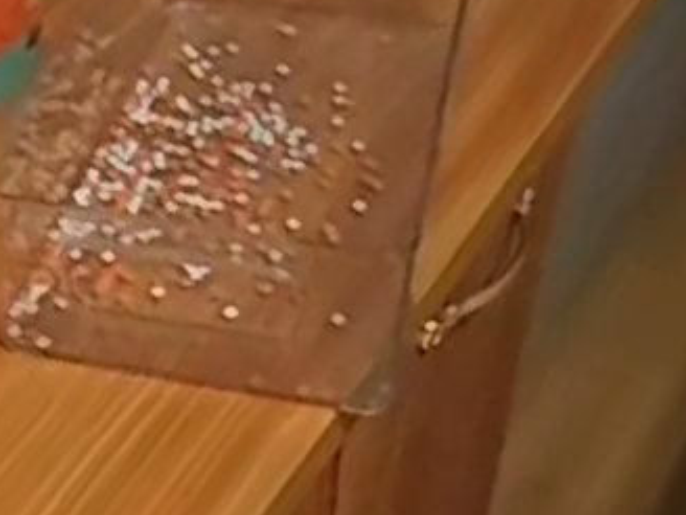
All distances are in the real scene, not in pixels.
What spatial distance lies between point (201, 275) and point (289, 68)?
14.4cm

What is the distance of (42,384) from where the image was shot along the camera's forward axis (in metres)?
0.467

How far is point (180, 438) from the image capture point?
1.506ft

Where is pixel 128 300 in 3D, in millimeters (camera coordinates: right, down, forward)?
(-80, 16, 492)

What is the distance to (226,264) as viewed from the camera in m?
0.519

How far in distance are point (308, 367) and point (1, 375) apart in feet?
0.365

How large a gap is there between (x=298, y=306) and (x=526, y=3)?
11.87 inches

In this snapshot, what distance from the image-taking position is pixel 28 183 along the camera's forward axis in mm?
540

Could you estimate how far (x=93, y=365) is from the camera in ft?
1.547

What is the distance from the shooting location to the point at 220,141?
577mm

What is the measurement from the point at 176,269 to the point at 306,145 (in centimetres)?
9.4

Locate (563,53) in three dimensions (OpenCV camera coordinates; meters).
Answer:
(0.116, -0.109, 0.734)

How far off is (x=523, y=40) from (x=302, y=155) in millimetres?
223

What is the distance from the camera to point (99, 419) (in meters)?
0.461

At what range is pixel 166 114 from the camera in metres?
0.586

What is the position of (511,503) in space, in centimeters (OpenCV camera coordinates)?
(18.5, 27.4, 150.6)

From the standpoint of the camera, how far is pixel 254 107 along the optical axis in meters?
0.590

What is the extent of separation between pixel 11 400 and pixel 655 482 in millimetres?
1089
